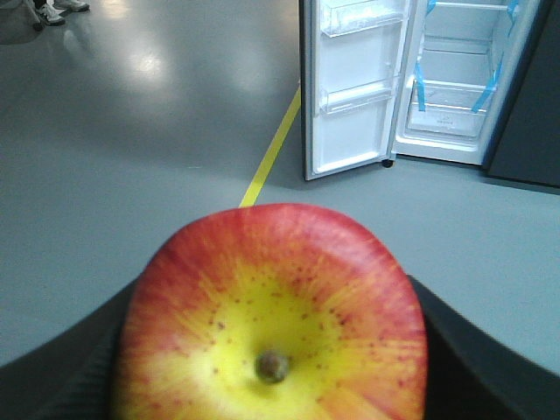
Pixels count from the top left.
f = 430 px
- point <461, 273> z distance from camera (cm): 145.6
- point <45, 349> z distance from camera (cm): 8.1
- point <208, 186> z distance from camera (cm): 184.0
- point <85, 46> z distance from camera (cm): 287.9
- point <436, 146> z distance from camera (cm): 180.0
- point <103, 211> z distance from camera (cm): 177.8
